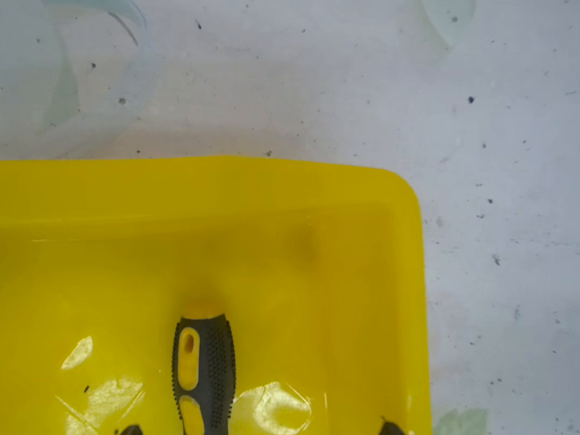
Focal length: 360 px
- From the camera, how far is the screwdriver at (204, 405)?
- 139 mm.
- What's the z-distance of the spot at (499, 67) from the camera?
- 219 mm.
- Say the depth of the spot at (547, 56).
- 227 mm.
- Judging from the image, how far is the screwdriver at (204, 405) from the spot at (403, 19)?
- 206 mm.
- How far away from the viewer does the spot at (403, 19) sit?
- 207 mm.
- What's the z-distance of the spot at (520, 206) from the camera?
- 215 mm.
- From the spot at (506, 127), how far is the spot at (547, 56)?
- 49 mm.
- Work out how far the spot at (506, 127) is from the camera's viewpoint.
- 217 mm.
